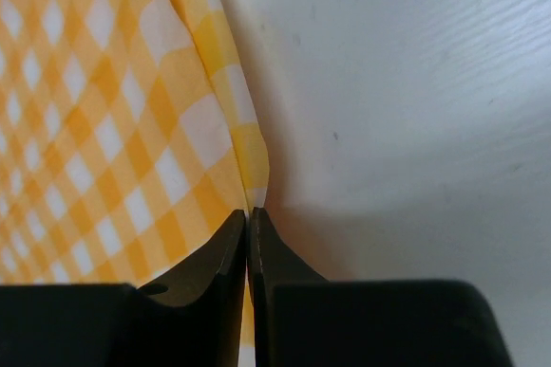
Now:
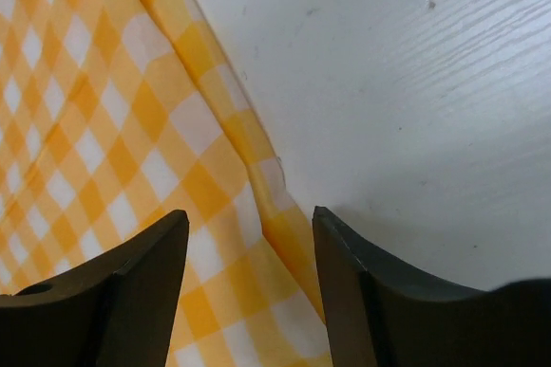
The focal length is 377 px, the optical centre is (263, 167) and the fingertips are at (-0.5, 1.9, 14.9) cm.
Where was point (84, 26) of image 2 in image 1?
[107, 2]
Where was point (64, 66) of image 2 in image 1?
[85, 45]
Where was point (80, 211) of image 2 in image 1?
[97, 198]
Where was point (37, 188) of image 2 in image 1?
[55, 168]
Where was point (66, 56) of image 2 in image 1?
[87, 34]
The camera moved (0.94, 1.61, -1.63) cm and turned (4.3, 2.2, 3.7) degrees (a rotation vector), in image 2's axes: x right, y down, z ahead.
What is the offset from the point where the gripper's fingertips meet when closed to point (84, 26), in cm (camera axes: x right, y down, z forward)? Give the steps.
In image 1: (107, 2)
Lens distortion: small
Without the rotation = (107, 2) rotated by (-4.3, -2.2, -3.7) degrees = (85, 43)
Disparity in y = 43 - 26 = 17 px
Pixels from centre = 43 - 167 = -124 px
Depth = (focal length * move down - pixels from centre * move ahead) / disparity = (377 * 1.61 - (-124) * (-1.63)) / 17 = (606.97 - 202.12) / 17 = 404.85 / 17 = 23.8 cm
Right of the camera ≈ -11.4 cm
Down from the camera ≈ -9.1 cm
Offset = (right, down, depth) - fingertips = (-11.4, -9.1, 23.8) - (-0.5, 1.9, 14.9) = (-10.9, -11.0, 8.9) cm
Is that point where the fingertips would close? no
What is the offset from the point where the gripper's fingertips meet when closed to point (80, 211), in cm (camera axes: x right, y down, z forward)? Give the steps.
In image 1: (97, 198)
Lens distortion: small
Without the rotation = (97, 198) rotated by (-4.3, -2.2, -3.7) degrees = (81, 239)
Disparity in y = 239 - 211 = 28 px
Pixels from centre = 239 - 167 = 72 px
Depth = (focal length * move down - pixels from centre * move ahead) / disparity = (377 * 1.61 - 72 * (-1.63)) / 28 = (606.97 - (-117.36)) / 28 = 724.33 / 28 = 25.9 cm
Right of the camera = (x - centre x) * depth / focal length = (80 - 263) * 25.9 / 377 = -12.6 cm
Down from the camera = (y - centre y) * depth / focal length = (211 - 167) * 25.9 / 377 = 3.0 cm
Offset = (right, down, depth) - fingertips = (-12.6, 3.0, 25.9) - (-0.5, 1.9, 14.9) = (-12.1, 1.1, 11.0) cm
Is that point where the fingertips would close? no
